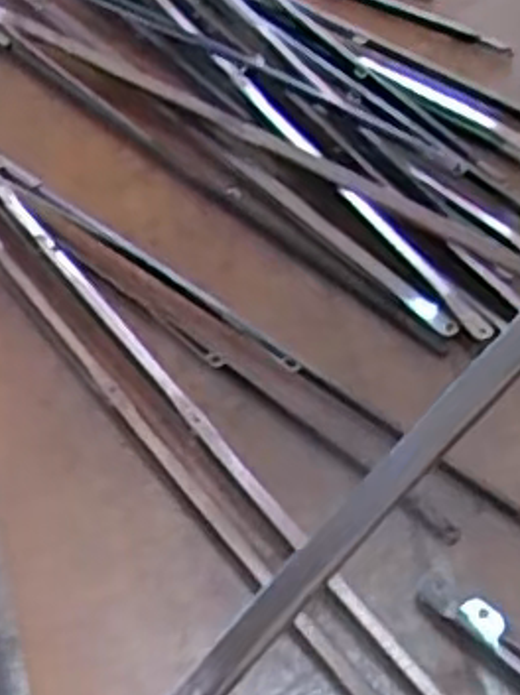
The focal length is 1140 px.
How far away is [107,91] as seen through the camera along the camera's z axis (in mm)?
299

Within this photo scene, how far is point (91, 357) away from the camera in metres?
0.25

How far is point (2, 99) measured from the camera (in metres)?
0.30

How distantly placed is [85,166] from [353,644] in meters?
0.14

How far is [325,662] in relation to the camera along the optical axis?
0.718 feet

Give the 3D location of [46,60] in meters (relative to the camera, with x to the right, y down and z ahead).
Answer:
(-0.057, -0.077, 0.303)

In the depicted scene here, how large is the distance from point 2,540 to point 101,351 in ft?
0.15

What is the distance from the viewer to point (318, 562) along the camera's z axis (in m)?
0.13

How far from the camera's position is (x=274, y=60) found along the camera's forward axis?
299mm

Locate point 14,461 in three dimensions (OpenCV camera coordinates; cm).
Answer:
(-5.2, 2.4, 24.2)

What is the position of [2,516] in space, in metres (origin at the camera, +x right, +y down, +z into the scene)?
(-0.053, 0.034, 0.236)

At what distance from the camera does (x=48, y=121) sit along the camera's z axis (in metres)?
0.30

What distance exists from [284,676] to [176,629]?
0.02 meters

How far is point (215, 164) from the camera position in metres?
0.28

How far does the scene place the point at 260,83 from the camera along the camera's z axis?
29.0 centimetres

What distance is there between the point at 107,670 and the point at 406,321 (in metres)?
0.10

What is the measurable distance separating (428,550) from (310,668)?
3.4 centimetres
